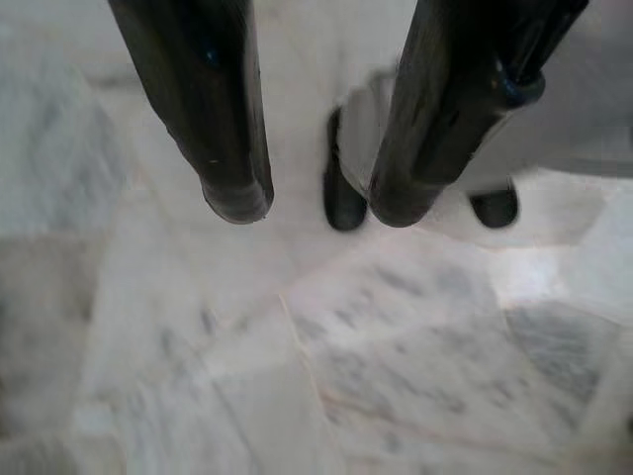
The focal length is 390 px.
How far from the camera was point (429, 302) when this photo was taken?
1.981 ft

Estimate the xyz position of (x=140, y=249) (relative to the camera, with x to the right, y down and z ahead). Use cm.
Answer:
(-27.9, 2.0, 61.0)

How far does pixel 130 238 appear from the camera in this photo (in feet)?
2.000

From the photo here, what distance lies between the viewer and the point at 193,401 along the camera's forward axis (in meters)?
0.609

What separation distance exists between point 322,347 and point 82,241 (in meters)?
0.412

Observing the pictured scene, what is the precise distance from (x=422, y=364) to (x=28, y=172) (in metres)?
0.690

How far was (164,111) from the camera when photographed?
6.0 cm

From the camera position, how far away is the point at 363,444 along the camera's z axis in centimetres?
60.3

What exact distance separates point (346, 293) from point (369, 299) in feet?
0.119

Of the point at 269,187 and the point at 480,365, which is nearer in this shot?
the point at 269,187

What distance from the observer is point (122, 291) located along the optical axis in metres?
0.611

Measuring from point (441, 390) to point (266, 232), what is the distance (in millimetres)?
365

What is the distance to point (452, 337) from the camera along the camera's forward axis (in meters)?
0.603

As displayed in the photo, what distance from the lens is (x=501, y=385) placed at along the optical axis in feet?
1.972

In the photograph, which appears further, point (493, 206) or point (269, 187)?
point (493, 206)

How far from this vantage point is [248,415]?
0.608 m

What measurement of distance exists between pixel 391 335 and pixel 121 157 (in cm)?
50.6

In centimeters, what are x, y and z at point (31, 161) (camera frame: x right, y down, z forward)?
(-45.6, -11.9, 61.3)

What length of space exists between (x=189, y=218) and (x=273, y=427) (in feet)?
1.149

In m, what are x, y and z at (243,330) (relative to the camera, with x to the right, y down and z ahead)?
(-0.117, 0.145, 0.609)
